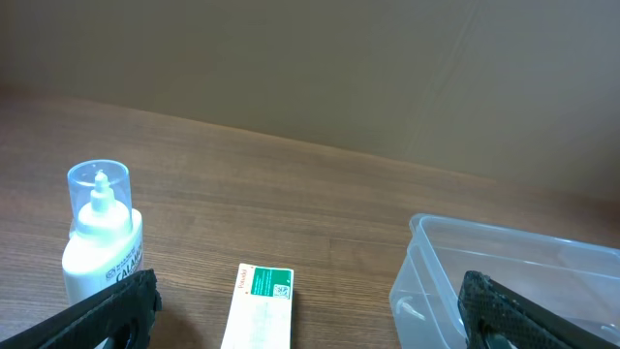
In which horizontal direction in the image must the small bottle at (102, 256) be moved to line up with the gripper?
right
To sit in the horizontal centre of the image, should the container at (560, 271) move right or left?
left
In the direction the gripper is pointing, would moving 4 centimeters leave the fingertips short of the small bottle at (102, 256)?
yes
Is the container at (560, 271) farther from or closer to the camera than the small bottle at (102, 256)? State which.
farther
